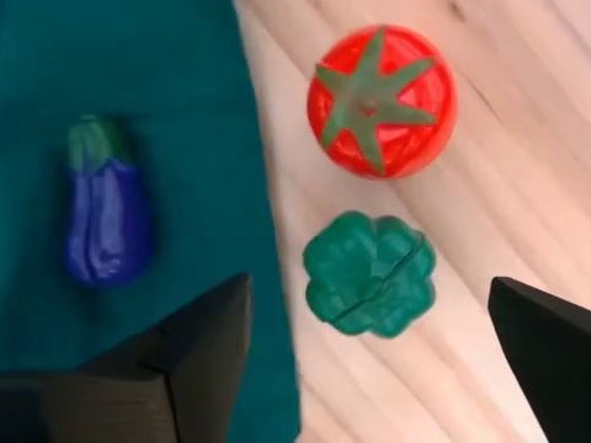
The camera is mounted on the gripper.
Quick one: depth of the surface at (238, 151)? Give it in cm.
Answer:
18.7
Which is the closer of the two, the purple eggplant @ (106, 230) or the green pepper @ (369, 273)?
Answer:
green pepper
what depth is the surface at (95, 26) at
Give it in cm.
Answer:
18.4
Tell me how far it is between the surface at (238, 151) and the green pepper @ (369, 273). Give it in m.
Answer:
0.088
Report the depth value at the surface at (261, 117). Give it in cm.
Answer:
18.8
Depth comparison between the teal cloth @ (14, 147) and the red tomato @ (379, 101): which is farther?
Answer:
teal cloth
